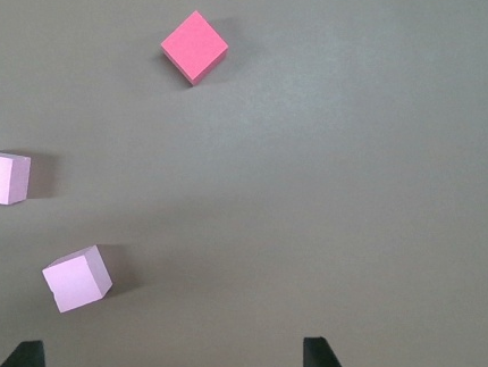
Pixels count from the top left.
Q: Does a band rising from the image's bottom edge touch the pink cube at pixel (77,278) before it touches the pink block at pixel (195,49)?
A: yes
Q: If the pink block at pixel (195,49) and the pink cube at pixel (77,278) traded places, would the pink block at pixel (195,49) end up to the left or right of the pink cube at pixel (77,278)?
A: left
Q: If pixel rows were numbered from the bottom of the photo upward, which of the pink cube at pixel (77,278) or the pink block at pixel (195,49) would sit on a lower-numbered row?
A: the pink cube
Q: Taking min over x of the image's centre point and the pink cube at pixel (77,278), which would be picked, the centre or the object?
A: the object
